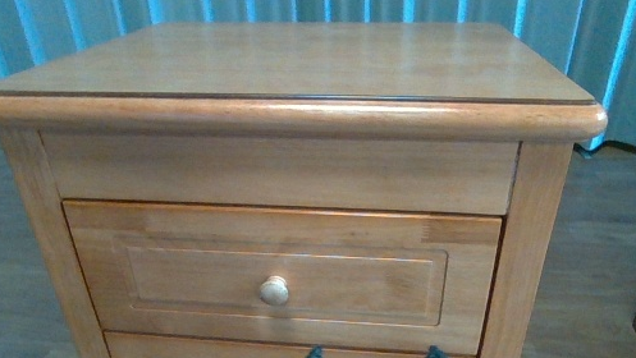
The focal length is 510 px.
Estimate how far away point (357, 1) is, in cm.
144.2
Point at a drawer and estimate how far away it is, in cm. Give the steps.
Location: (376, 281)
Opposite edges: (81, 263), (487, 287)
Span in the image = sqrt((487 - 81)^2 + (287 - 263)^2) = 407 px
True span ≈ 36.4 cm
Distance = focal length * true span / span in the image = 510 * 36.4 / 407 = 45.6 cm
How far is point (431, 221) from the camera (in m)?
0.401
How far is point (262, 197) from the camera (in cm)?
41.2
